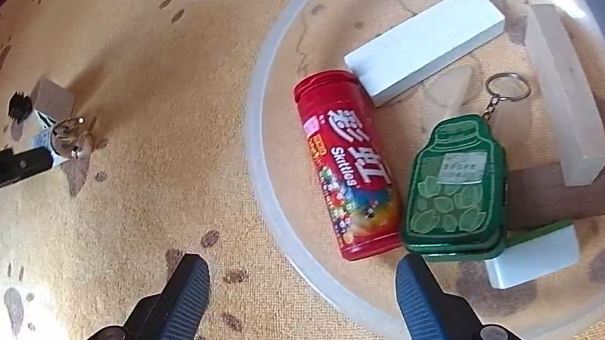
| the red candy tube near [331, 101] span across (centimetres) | 3 |
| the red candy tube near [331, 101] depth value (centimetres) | 18 |
